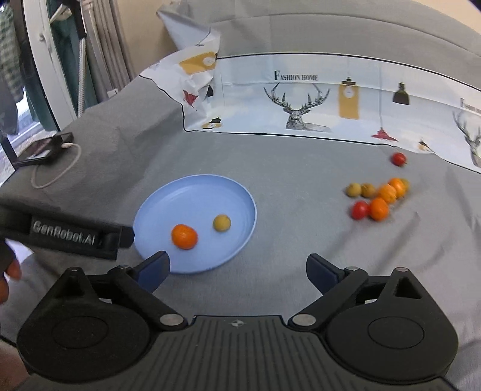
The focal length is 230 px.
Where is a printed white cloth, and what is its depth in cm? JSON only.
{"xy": [300, 96], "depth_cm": 58.3}
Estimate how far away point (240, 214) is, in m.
0.352
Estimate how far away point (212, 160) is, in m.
0.484
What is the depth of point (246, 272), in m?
0.291
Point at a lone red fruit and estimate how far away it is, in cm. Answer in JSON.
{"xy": [399, 159], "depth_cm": 40.0}
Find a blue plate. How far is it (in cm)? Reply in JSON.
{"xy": [192, 192], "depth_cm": 39.8}
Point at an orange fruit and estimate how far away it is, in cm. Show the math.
Location: (184, 236)
Endpoints: (171, 233), (197, 240)
Apparent span = sqrt((197 - 171)^2 + (240 - 233)^2) = 27 px
Physical span ≈ 3.9 cm
Distance = focal length * physical span / apparent span = 230 * 3.9 / 27 = 33.2 cm
